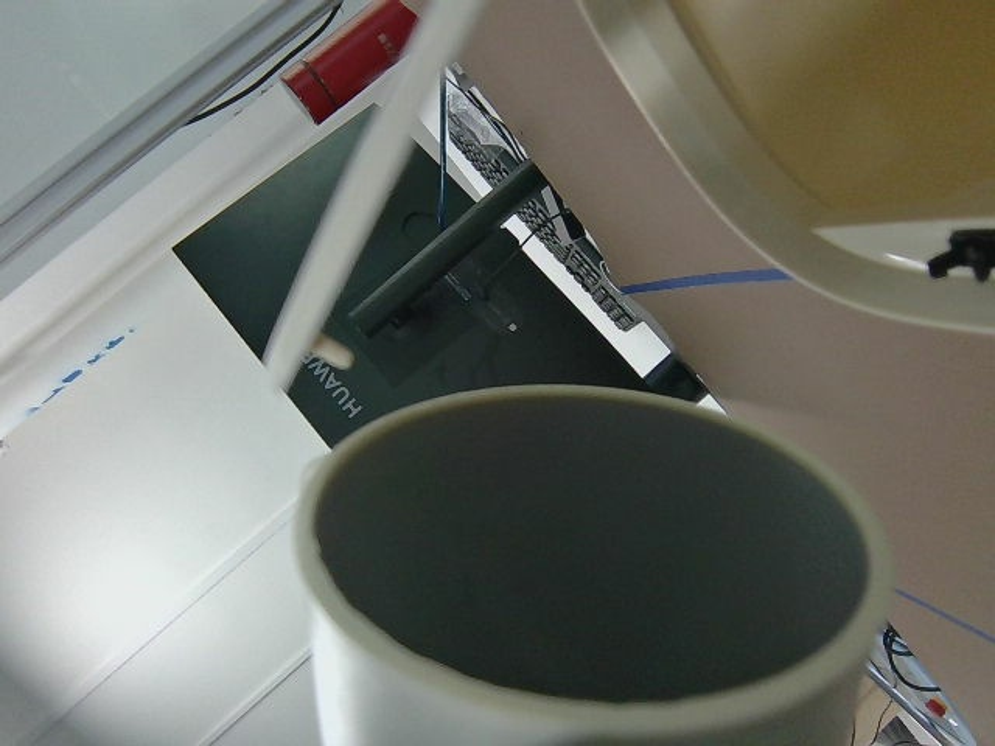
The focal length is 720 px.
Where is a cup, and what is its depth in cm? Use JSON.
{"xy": [557, 566], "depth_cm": 14.9}
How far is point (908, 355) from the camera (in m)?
0.41
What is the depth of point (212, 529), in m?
2.48
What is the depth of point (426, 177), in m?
0.88
